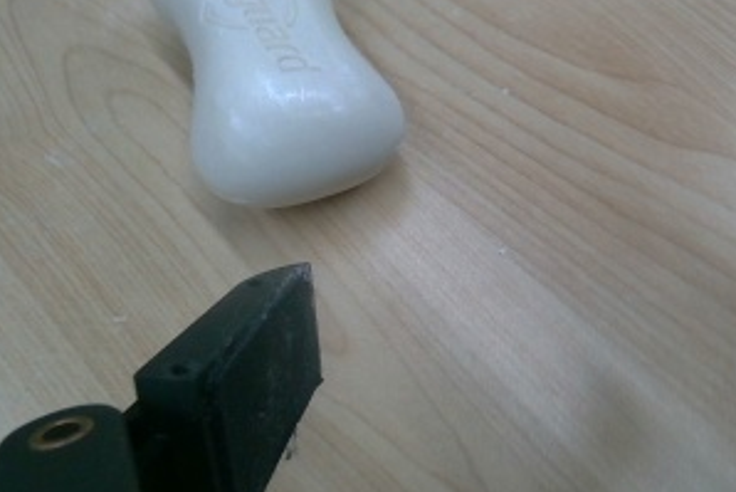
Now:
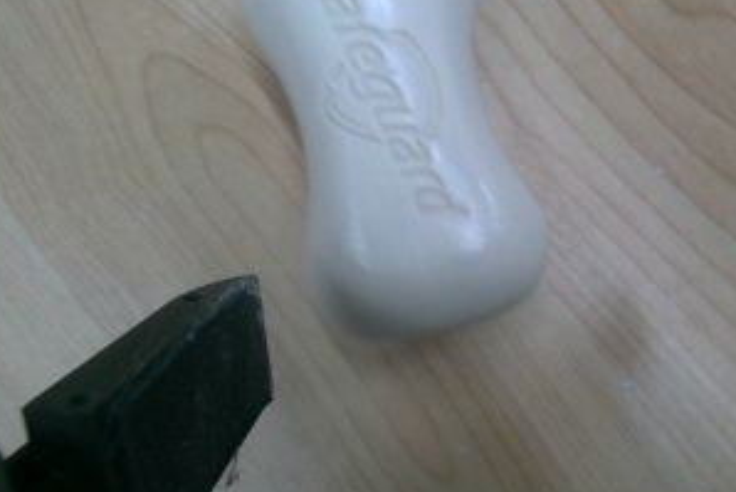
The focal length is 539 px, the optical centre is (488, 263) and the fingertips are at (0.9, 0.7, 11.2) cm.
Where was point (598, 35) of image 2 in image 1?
[442, 10]
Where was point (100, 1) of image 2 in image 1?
[31, 16]
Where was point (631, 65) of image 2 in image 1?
[470, 26]
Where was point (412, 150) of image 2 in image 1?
[274, 34]
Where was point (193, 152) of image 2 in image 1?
[104, 109]
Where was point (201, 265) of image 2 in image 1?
[103, 193]
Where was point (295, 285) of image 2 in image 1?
[190, 199]
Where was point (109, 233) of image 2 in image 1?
[18, 175]
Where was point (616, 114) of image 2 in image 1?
[463, 57]
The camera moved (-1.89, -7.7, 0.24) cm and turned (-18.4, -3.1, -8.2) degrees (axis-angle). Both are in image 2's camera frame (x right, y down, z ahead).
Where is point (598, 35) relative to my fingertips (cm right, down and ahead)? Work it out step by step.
Same point in image 1: (442, 10)
Lens distortion: small
With the camera's turn undone = (442, 10) rotated by (18.4, 3.1, 8.2) degrees = (524, -251)
Disparity in y = -251 - 35 = -286 px
Pixels from centre = -251 - 263 = -514 px
Depth = (focal length * move down - pixels from centre * move ahead) / disparity = (539 * (-7.7) - (-514) * 0.24) / (-286) = (-4150.3 - (-123.36)) / (-286) = -4026.94 / (-286) = 14.1 cm
Right of the camera = (x - centre x) * depth / focal length = (598 - 488) * 14.1 / 539 = 2.9 cm
Down from the camera = (y - centre y) * depth / focal length = (35 - 263) * 14.1 / 539 = -6.0 cm
Offset = (right, down, depth) - fingertips = (2.9, -6.0, 14.1) - (0.9, 0.7, 11.2) = (2.0, -6.7, 2.9) cm
Is that point where the fingertips would close? no
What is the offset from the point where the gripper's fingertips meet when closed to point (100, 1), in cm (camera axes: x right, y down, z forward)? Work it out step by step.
Same point in image 1: (31, 16)
Lens distortion: small
With the camera's turn undone = (31, 16) rotated by (18.4, 3.1, 8.2) degrees = (31, -302)
Disparity in y = -302 - 1 = -303 px
Pixels from centre = -302 - 263 = -565 px
Depth = (focal length * move down - pixels from centre * move ahead) / disparity = (539 * (-7.7) - (-565) * 0.24) / (-303) = (-4150.3 - (-135.6)) / (-303) = -4014.7 / (-303) = 13.2 cm
Right of the camera = (x - centre x) * depth / focal length = (100 - 488) * 13.2 / 539 = -9.5 cm
Down from the camera = (y - centre y) * depth / focal length = (1 - 263) * 13.2 / 539 = -6.4 cm
Offset = (right, down, depth) - fingertips = (-9.5, -6.4, 13.2) - (0.9, 0.7, 11.2) = (-10.4, -7.1, 2.0) cm
Is that point where the fingertips would close? no
